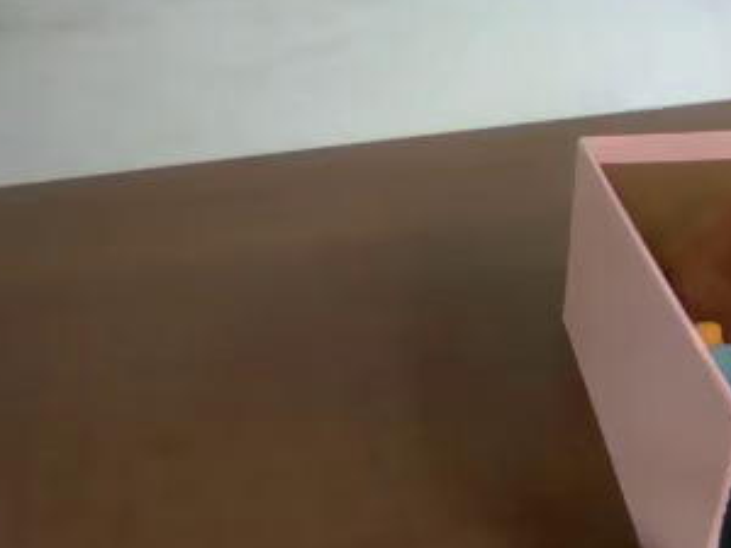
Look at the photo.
Of the point at (108, 32) and the point at (98, 317), the one sitting further away is the point at (108, 32).
From where the picture was taken, the point at (369, 1) is about 22.8 inches away.
The estimated distance from the point at (369, 1) to the point at (720, 6) is 11.2 inches.
Of the two, the point at (196, 213) and the point at (157, 529), the farther is the point at (196, 213).
The point at (305, 69) has a depth from the camera of 23.5 inches.
The point at (720, 6) sits 24.6 inches from the camera.
